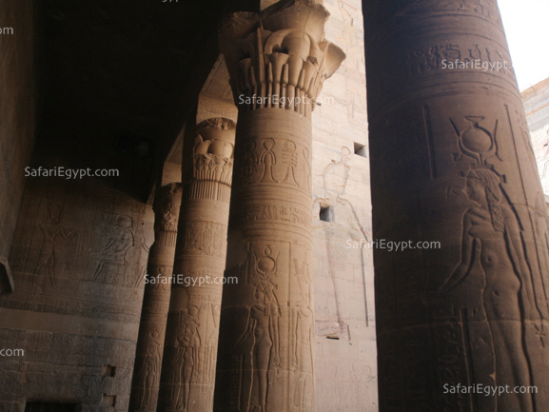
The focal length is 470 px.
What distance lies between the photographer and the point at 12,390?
8529 millimetres

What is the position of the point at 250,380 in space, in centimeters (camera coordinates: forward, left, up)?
(358, 18, -132)

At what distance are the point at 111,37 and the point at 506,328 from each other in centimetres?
836

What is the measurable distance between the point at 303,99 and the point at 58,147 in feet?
25.4

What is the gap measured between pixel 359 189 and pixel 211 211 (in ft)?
17.7

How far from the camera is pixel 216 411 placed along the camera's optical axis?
3700 millimetres

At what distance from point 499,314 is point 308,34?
160 inches

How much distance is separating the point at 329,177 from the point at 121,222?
4839mm

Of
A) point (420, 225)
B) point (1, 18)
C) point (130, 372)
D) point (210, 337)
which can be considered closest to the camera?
point (420, 225)

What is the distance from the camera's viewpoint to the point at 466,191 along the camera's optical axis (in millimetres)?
1788

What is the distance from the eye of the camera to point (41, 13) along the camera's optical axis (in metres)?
7.60

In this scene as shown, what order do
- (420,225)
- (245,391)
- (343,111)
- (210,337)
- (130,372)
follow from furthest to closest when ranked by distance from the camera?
(343,111) > (130,372) > (210,337) > (245,391) > (420,225)

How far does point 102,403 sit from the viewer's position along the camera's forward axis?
919 centimetres

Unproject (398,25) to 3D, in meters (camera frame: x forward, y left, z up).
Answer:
(2.35, -0.62, 0.91)

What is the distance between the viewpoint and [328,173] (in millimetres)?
10879

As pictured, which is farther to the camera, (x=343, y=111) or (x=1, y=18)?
(x=343, y=111)

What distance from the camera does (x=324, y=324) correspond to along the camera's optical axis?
9400 millimetres

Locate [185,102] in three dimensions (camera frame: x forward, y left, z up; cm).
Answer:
(853, 160, 186)

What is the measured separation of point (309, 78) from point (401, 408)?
3.82 m

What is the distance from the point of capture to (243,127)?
4.72m

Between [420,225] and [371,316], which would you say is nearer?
[420,225]

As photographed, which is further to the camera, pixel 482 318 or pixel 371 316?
pixel 371 316

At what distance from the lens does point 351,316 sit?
975cm
